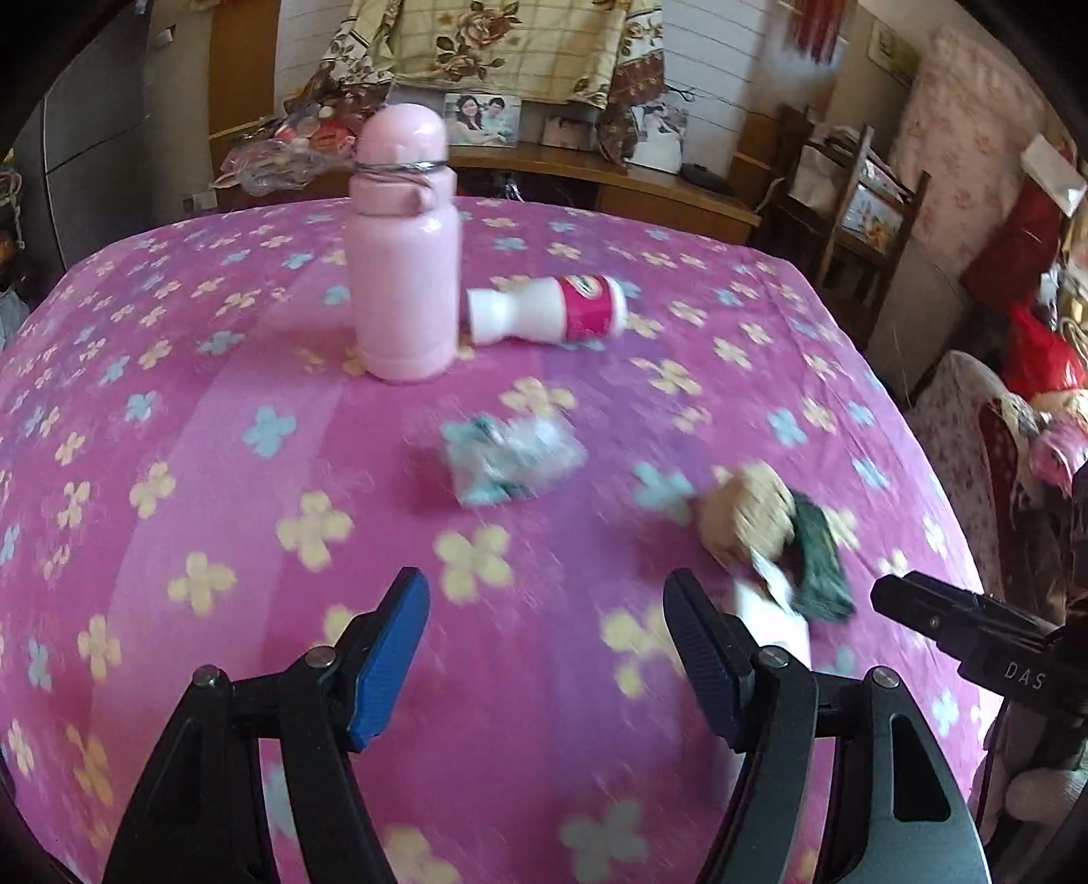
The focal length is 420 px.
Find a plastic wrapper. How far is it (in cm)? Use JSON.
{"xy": [500, 462], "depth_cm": 19.3}
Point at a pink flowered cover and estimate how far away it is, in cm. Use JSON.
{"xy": [213, 486], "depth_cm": 18.4}
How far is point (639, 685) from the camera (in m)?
0.162
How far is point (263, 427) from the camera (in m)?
0.215
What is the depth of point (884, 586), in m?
0.134
